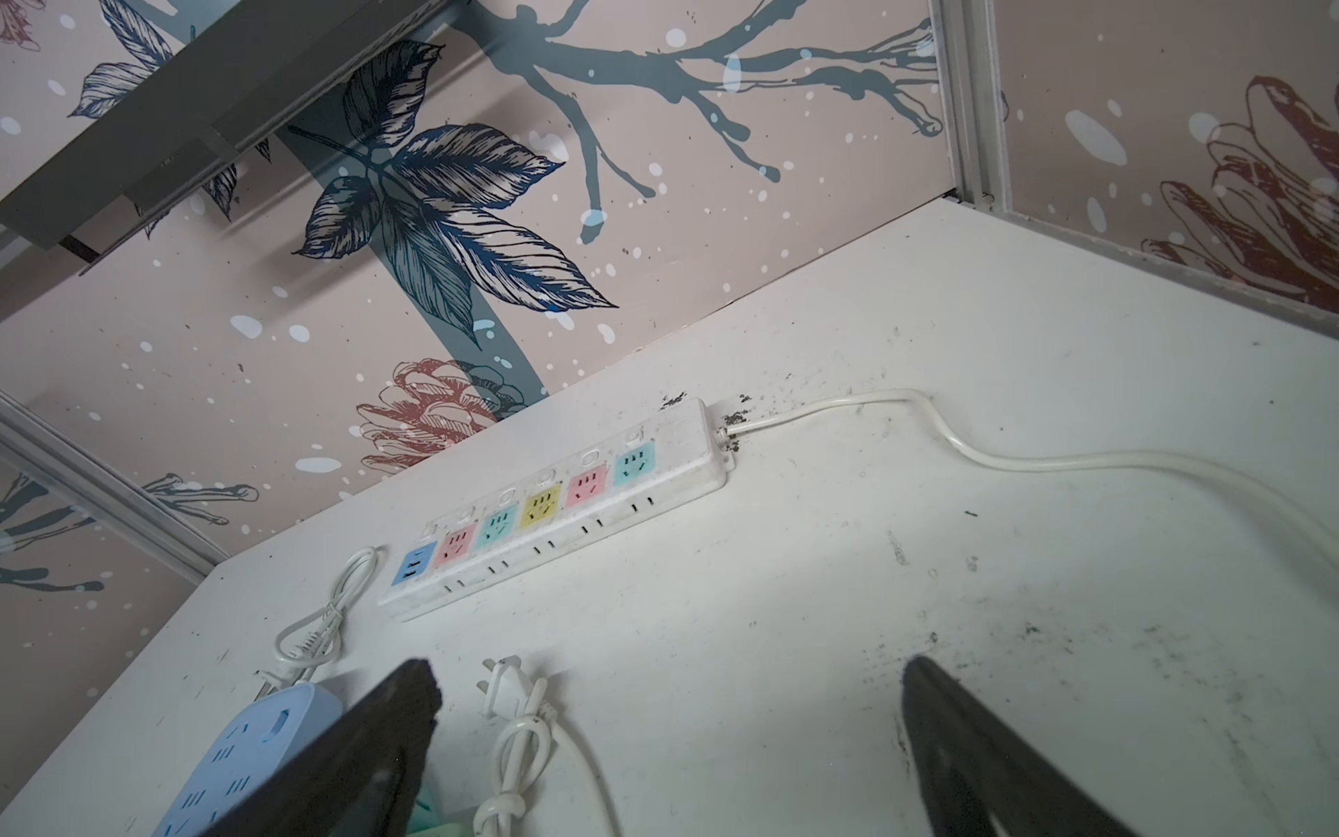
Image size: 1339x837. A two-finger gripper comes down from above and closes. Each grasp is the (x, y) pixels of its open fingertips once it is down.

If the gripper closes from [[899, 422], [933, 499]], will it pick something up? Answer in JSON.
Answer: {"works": false, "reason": "misses"}

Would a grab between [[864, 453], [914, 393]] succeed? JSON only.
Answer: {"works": false, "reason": "misses"}

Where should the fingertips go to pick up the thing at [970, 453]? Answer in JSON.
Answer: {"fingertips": [[932, 484], [985, 416]]}

